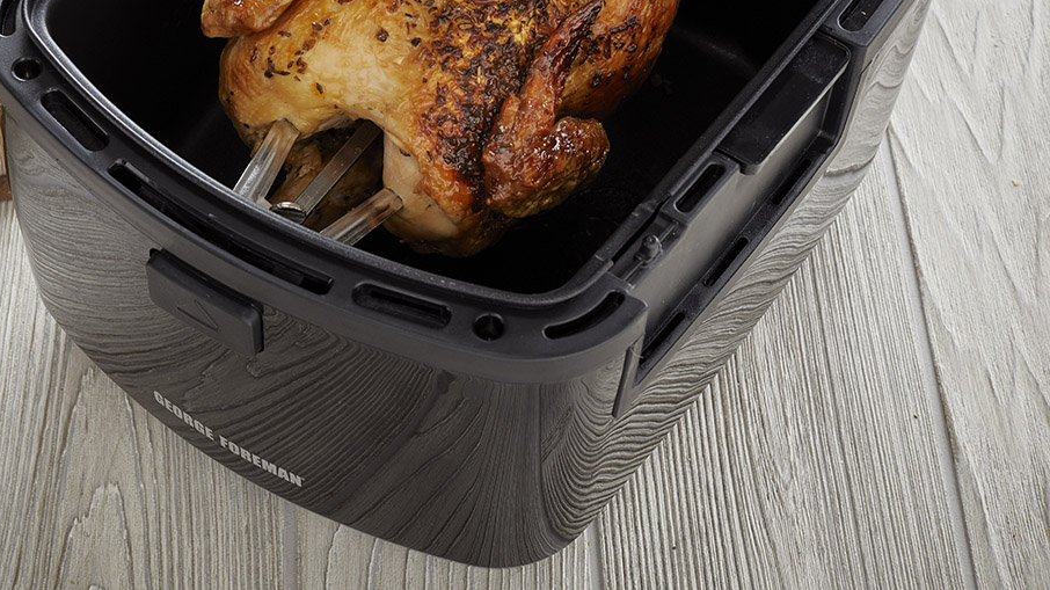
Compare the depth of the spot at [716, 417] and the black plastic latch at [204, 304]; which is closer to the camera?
the black plastic latch at [204, 304]

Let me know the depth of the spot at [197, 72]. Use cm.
~100.2 cm

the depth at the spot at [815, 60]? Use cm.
~84.7 cm

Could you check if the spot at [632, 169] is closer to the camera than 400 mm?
no

